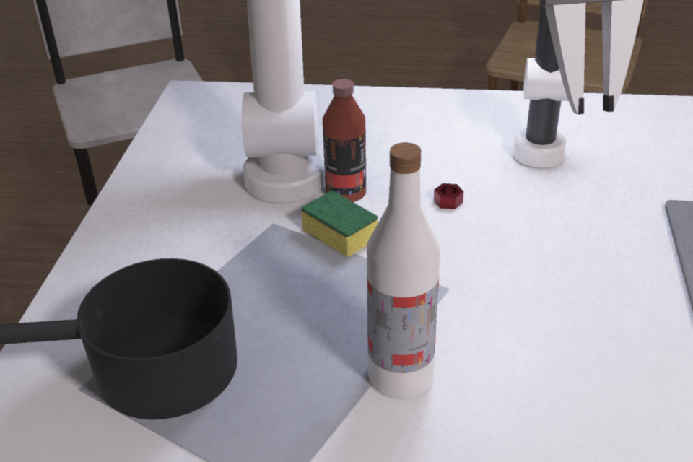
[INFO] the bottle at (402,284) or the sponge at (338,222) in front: the bottle
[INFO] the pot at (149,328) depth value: 40.7 in
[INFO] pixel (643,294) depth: 42.2 in
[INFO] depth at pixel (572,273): 43.6 in
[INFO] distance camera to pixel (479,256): 45.0 in
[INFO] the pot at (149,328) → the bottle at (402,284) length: 14.4 in
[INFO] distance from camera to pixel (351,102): 46.3 in
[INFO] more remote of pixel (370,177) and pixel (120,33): pixel (120,33)
